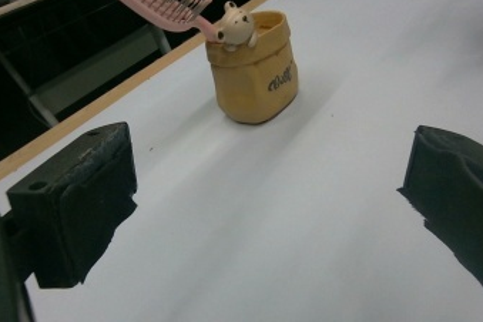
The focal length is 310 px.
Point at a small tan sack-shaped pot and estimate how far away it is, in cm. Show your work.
Position in the image: (255, 71)
Edge pixels: (213, 77), (294, 60)
Apparent size = sqrt((294 - 213)^2 + (77 - 60)^2) = 83 px
Real size ≈ 7.6 cm
Distance = focal length * real size / apparent size = 310 * 7.6 / 83 = 28.4 cm
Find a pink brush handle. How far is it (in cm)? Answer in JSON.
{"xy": [160, 20], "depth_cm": 19.8}
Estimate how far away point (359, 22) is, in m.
0.41
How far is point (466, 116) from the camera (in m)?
0.23
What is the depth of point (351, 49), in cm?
35.9
